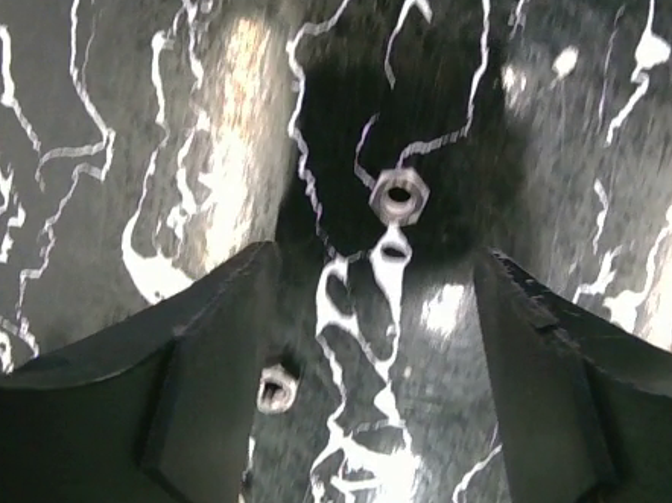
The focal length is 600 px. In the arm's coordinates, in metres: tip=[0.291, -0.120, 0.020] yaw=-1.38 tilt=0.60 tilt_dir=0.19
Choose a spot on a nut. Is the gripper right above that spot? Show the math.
Nut: pixel (399, 198)
Where the gripper would land: (375, 249)
Error right in the image ≈ 0.007 m
Error up in the image ≈ 0.015 m
Image right, in the arm's axes = (cos(yaw), sin(yaw)) = (cos(-1.38), sin(-1.38)) = (0.190, -0.982)
Image up, in the arm's axes = (-sin(yaw), cos(yaw)) = (0.982, 0.190)
Move = error right × image right + error up × image up = 0.007 × (0.190, -0.982) + 0.015 × (0.982, 0.190) = (0.016, -0.004) m
Goal = tip + move = (0.291, -0.120) + (0.016, -0.004) = (0.307, -0.124) m
Length of the move = √(0.016² + (-0.004)²) = 0.016 m
Lined up (within 0.02 m)? 0.016 < 0.02, so yes
